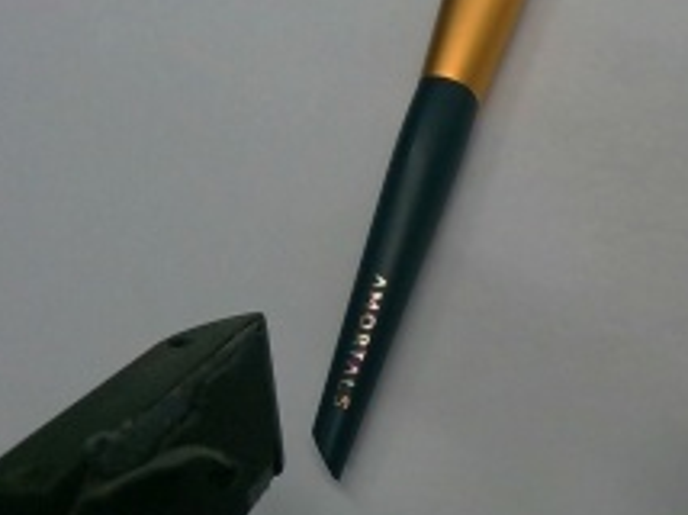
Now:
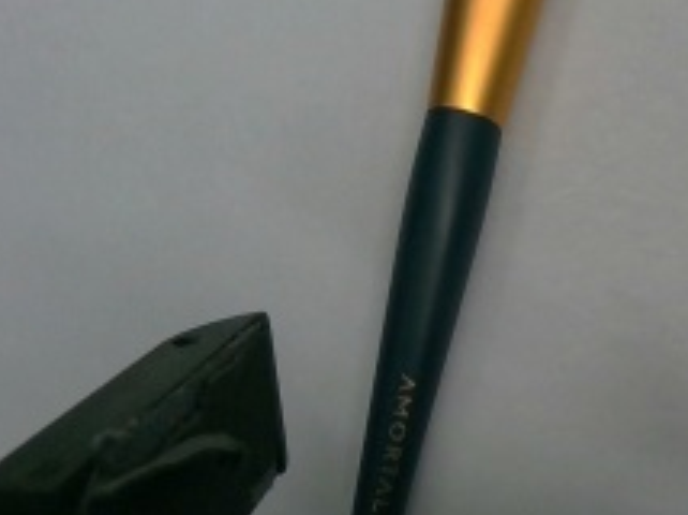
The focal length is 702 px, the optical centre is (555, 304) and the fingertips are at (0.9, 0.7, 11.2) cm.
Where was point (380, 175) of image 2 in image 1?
[380, 145]
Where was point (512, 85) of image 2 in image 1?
[492, 71]
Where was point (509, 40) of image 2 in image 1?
[491, 33]
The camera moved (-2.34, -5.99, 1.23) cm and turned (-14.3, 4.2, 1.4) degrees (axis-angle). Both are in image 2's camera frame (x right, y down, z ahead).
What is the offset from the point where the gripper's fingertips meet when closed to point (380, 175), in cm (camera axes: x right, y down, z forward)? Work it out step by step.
Same point in image 1: (380, 145)
Lens distortion: small
With the camera's turn undone = (380, 145) rotated by (14.3, -4.2, -1.4) degrees = (298, -55)
Parallax in y = -55 - 175 = -230 px
Pixels from centre = -55 - 304 = -359 px
Depth = (focal length * move down - pixels from centre * move ahead) / parallax = (702 * (-5.99) - (-359) * 1.23) / (-230) = (-4204.98 - (-441.57)) / (-230) = -3763.41 / (-230) = 16.4 cm
Right of the camera = (x - centre x) * depth / focal length = (380 - 555) * 16.4 / 702 = -4.1 cm
Down from the camera = (y - centre y) * depth / focal length = (175 - 304) * 16.4 / 702 = -3.0 cm
Offset = (right, down, depth) - fingertips = (-4.1, -3.0, 16.4) - (0.9, 0.7, 11.2) = (-5.0, -3.7, 5.2) cm
Between the fingers? no
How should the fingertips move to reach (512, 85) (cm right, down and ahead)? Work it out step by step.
Same point in image 1: (492, 71)
Lens distortion: small
With the camera's turn undone = (492, 71) rotated by (14.3, -4.2, -1.4) degrees = (419, -147)
Parallax in y = -147 - 85 = -232 px
Pixels from centre = -147 - 304 = -451 px
Depth = (focal length * move down - pixels from centre * move ahead) / parallax = (702 * (-5.99) - (-451) * 1.23) / (-232) = (-4204.98 - (-554.73)) / (-232) = -3650.25 / (-232) = 15.7 cm
Right of the camera = (x - centre x) * depth / focal length = (512 - 555) * 15.7 / 702 = -1.0 cm
Down from the camera = (y - centre y) * depth / focal length = (85 - 304) * 15.7 / 702 = -4.9 cm
Offset = (right, down, depth) - fingertips = (-1.0, -4.9, 15.7) - (0.9, 0.7, 11.2) = (-1.9, -5.6, 4.5) cm
Between the fingers? no
